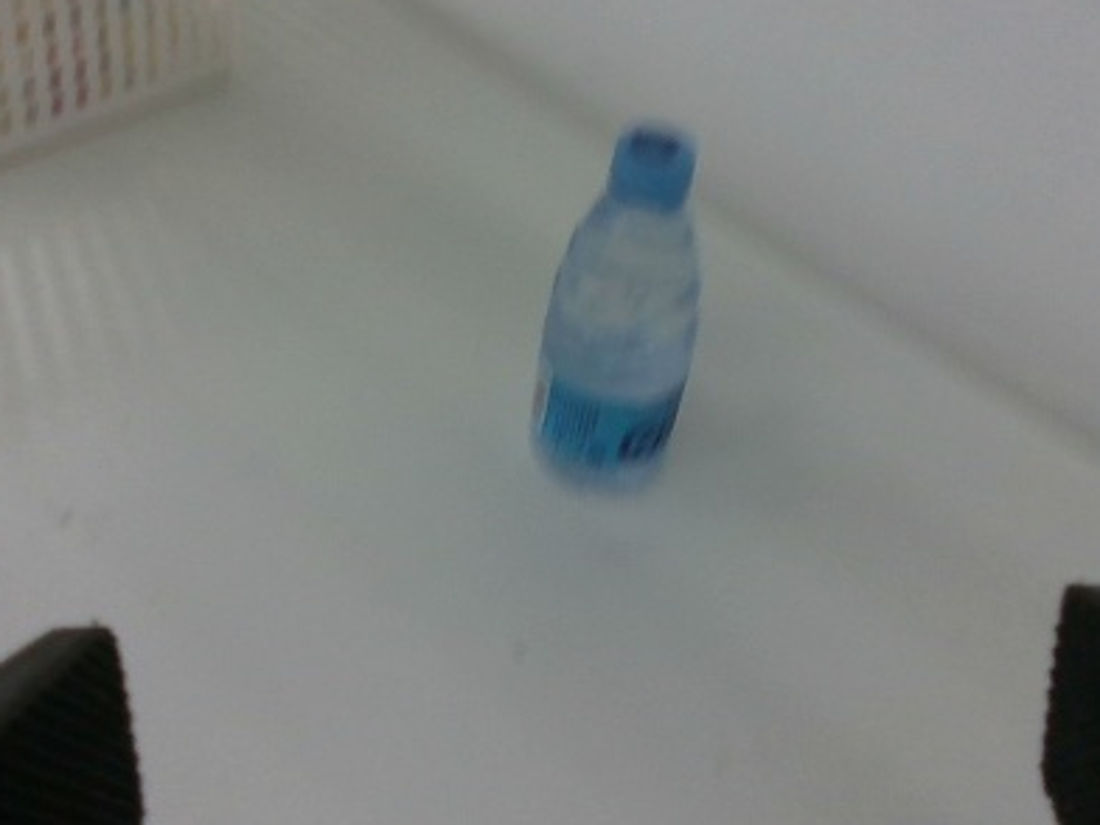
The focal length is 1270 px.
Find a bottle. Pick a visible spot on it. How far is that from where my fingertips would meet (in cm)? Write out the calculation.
Where the fingertips would meet: at (605, 738), depth ~ 11.9 cm
Bottle: at (618, 332), depth ~ 52.3 cm
Ahead = object depth - fingertip depth = 52.3 - 11.9 = 40.4 cm
Right of the fingertips ~ 3.1 cm
Down from the fingertips ~ -5.9 cm
Straight-line distance = sqrt(ahead**2 + right**2 + down**2) = sqrt(40.4**2 + 3.1**2 + (-5.9)**2) = 40.9 cm
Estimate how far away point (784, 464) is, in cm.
63.0
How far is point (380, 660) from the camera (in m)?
0.504
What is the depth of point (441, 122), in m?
0.826
